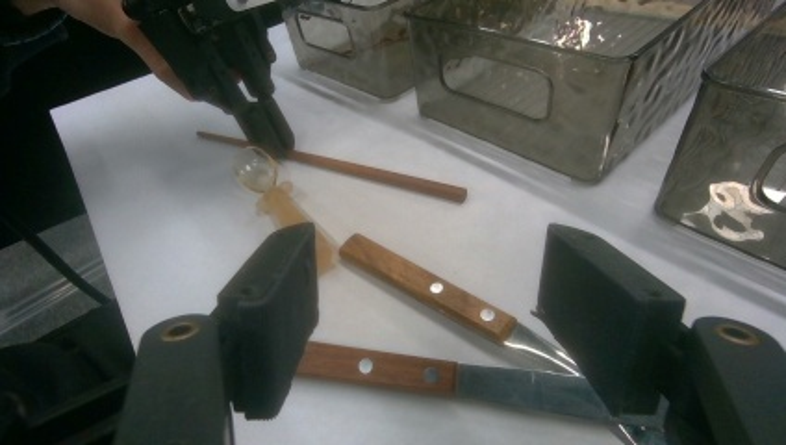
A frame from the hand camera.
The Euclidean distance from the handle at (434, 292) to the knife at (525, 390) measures 2.2 inches.
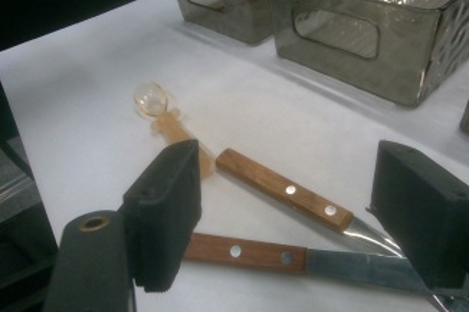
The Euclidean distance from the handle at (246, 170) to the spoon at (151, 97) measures 5.8 inches.
